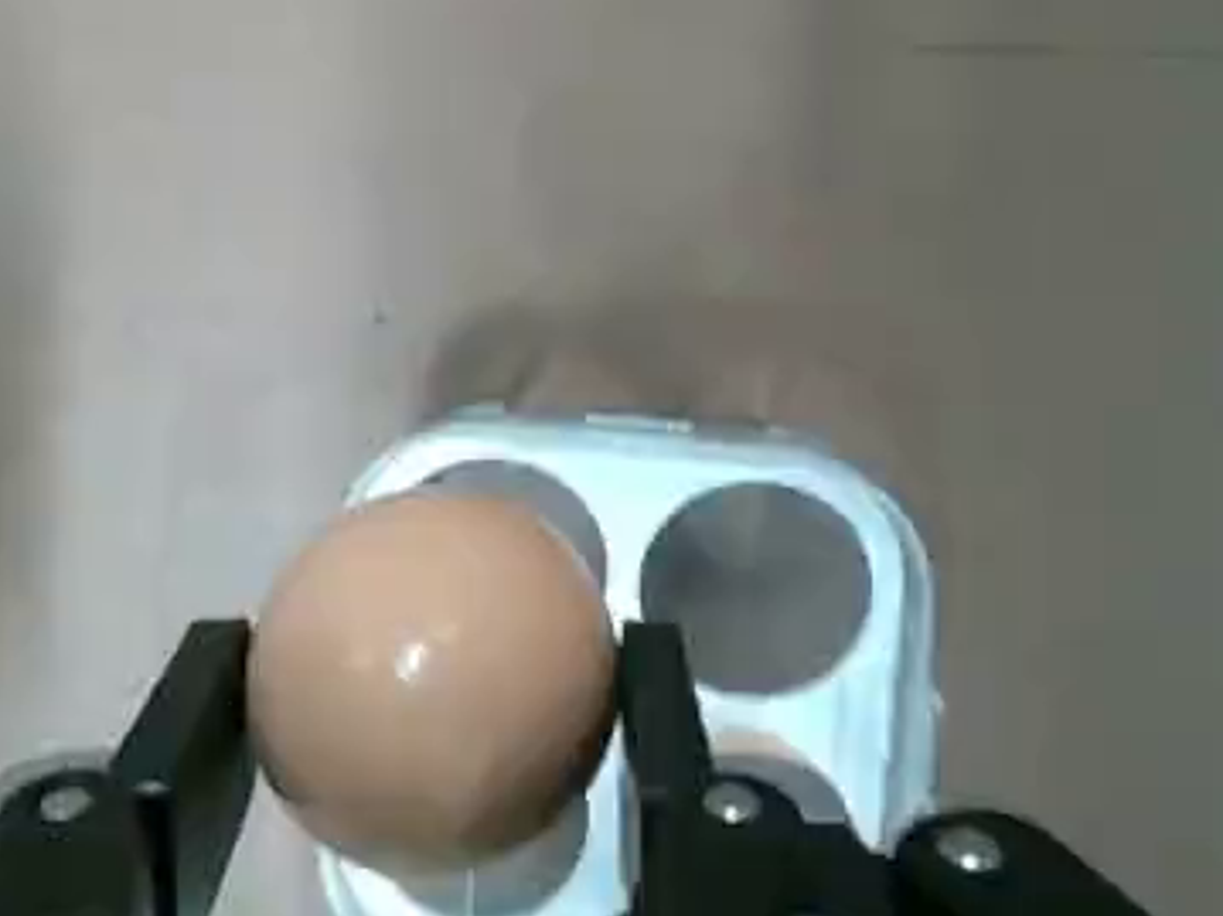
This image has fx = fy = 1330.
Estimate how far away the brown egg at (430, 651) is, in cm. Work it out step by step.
True span ≈ 4.0 cm
Endpoints: (430, 492), (430, 870)
Span in the image = 870 - 492 = 378 px
Depth = focal length * true span / span in the image = 1330 * 4.0 / 378 = 14.1 cm
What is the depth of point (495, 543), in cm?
14.9
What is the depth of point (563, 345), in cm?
26.6
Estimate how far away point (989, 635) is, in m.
0.263
